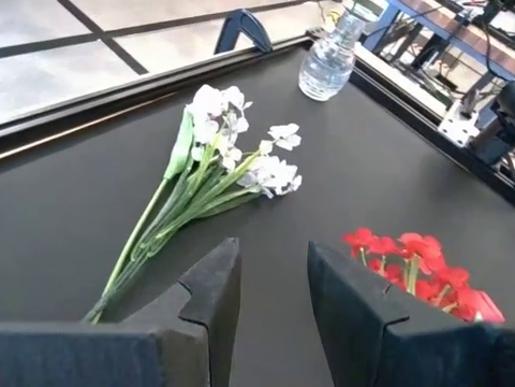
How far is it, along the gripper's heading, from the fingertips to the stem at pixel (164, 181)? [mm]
220 millimetres
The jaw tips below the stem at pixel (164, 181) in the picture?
yes
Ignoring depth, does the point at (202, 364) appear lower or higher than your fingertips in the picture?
lower
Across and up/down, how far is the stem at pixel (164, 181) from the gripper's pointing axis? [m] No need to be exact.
left by 0.09 metres, down by 0.04 metres
